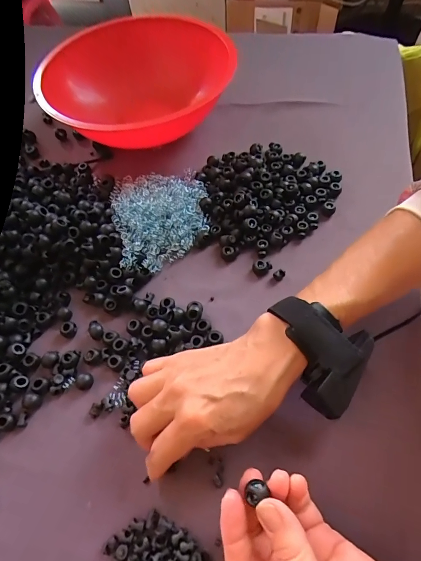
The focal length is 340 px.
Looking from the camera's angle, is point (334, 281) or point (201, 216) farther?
point (201, 216)

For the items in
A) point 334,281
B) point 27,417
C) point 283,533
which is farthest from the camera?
point 27,417

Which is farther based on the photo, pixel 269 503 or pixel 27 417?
pixel 27 417

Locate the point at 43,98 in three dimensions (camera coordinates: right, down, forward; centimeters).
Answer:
(-19.8, -21.7, 40.5)

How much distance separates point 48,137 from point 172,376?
418mm

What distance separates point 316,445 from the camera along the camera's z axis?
0.282 meters

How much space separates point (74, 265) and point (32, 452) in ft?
0.578

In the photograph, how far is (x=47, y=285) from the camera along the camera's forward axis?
352 mm

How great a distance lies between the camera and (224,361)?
244 millimetres

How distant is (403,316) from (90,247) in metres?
0.307

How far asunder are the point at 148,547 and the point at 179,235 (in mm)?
272

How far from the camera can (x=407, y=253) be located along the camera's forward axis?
0.834 feet

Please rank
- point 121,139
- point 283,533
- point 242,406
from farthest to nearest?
point 121,139 → point 242,406 → point 283,533

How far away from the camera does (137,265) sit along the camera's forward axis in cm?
35.9

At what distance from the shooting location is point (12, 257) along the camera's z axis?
0.350 m

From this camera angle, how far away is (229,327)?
1.076 feet

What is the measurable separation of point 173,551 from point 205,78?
1.717 ft

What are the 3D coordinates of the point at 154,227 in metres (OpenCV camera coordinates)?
(-0.061, -0.057, 0.369)

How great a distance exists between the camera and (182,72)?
0.484 metres

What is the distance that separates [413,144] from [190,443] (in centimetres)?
82.9

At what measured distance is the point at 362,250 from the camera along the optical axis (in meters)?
0.268

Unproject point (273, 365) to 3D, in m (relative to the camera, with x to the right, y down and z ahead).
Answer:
(0.044, 0.059, 0.235)

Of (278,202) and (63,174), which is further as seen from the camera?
(63,174)
